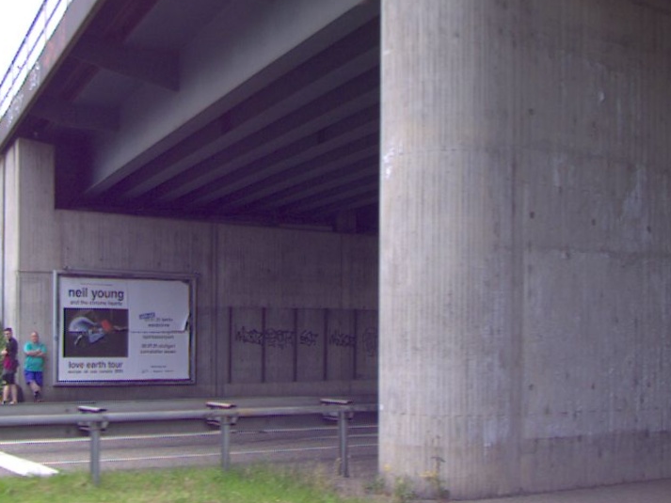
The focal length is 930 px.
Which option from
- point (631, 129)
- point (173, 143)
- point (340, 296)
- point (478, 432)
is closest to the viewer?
point (478, 432)

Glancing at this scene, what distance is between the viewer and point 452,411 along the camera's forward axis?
26.4 feet

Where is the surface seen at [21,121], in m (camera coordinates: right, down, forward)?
(-7.94, -3.16, 23.07)

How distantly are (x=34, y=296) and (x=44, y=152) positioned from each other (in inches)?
133

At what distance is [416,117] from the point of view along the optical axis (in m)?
8.41

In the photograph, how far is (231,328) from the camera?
82.4 feet

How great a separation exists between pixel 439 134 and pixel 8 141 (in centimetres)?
1694

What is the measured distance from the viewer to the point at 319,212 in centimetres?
2874

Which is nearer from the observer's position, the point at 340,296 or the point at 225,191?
the point at 225,191

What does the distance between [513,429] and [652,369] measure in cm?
206

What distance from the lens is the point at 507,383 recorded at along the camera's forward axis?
836cm

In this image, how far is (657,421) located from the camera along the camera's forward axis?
9619mm

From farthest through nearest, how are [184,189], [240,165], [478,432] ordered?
1. [184,189]
2. [240,165]
3. [478,432]

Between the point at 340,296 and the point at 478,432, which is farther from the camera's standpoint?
the point at 340,296

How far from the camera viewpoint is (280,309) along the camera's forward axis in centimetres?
2603

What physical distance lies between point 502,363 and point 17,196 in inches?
647

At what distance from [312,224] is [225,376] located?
507 centimetres

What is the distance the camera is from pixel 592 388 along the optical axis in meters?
9.02

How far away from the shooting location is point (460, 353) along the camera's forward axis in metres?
8.15

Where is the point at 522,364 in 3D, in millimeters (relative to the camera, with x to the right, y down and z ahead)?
(1671, 987, 8485)

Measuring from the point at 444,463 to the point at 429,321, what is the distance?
3.92 ft

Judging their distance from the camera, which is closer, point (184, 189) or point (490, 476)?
point (490, 476)

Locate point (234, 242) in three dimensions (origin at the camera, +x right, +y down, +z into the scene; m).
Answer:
(-2.80, -0.24, 25.31)
